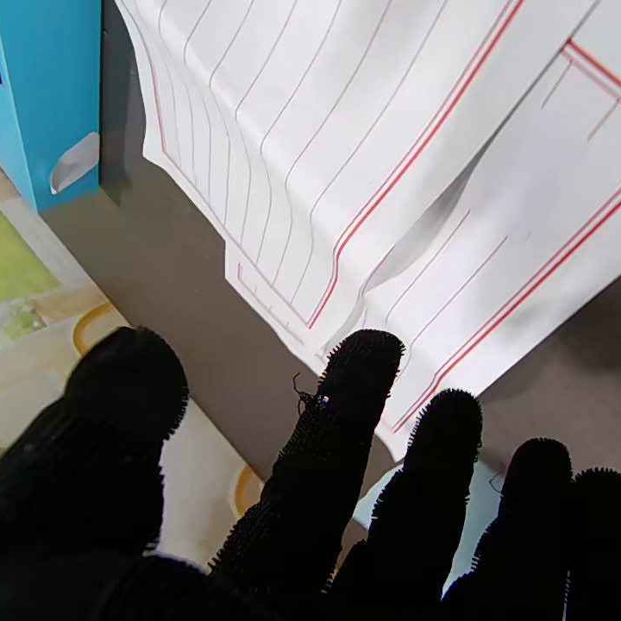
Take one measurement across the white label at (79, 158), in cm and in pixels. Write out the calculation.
Physical span ≈ 4.8 cm
Opposite edges: (49, 183), (99, 144)
Span in the image = √((99 - 49)² + (183 - 144)²) = 63 px
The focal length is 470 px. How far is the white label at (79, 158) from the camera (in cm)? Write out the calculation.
Depth = focal length × physical span / span in the image = 470 × 4.8 / 63 = 35.8 cm
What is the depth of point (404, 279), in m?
0.212
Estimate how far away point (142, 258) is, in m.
0.442
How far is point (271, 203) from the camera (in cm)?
24.4
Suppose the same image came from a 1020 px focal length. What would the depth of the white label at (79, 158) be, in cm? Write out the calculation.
Depth = focal length × physical span / span in the image = 1020 × 4.8 / 63 = 77.7 cm
